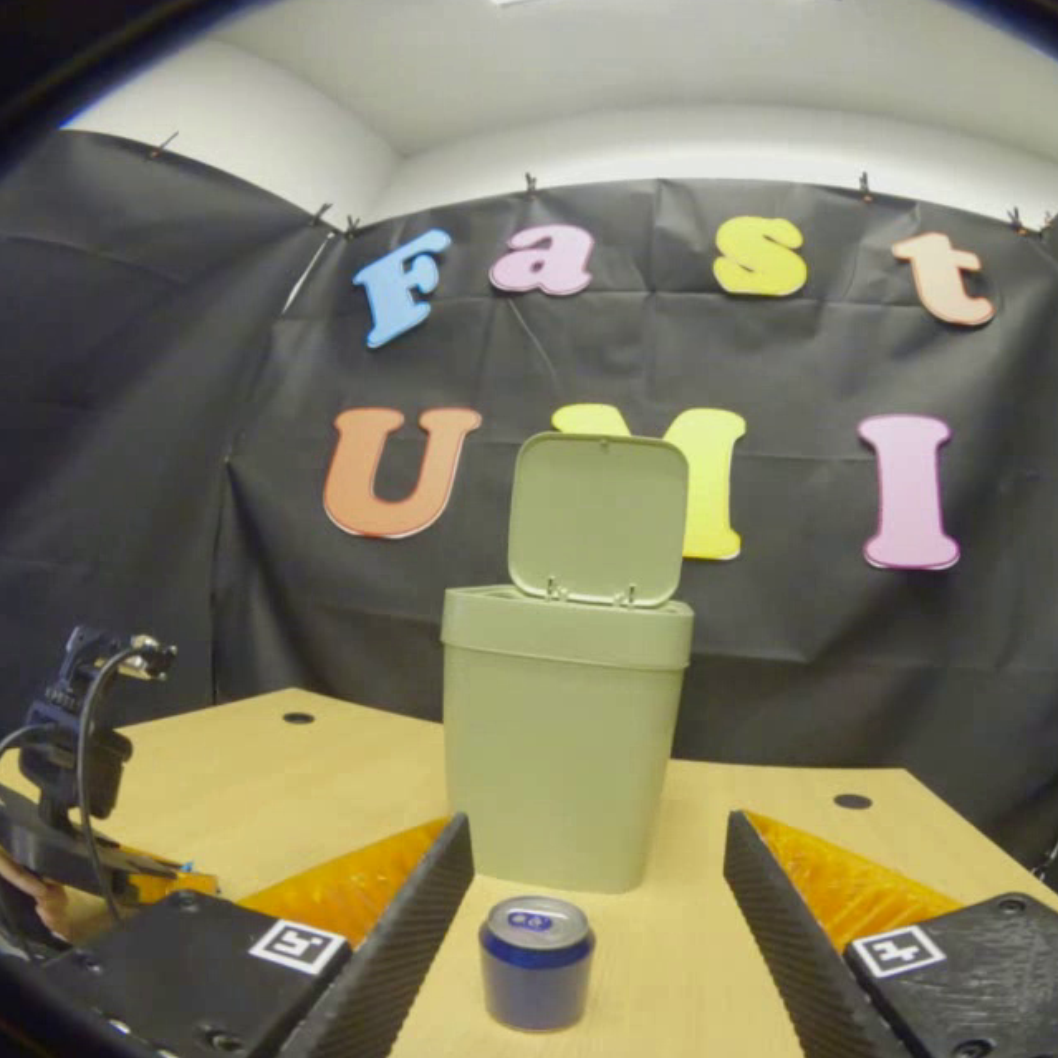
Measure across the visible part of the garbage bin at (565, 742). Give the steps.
True span ≈ 18.9 cm
Opposite edges: (444, 646), (684, 673)
Span in the image = √((684 - 444)² + (673 - 646)²) = 242 px
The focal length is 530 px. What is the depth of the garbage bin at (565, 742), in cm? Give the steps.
Depth = focal length · true span / span in the image = 530 · 18.9 / 242 = 41.4 cm
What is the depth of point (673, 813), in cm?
61.2
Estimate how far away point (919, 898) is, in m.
0.088
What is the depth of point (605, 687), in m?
0.393
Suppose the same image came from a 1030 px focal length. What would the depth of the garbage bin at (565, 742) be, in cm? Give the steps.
Depth = focal length · true span / span in the image = 1030 · 18.9 / 242 = 80.4 cm
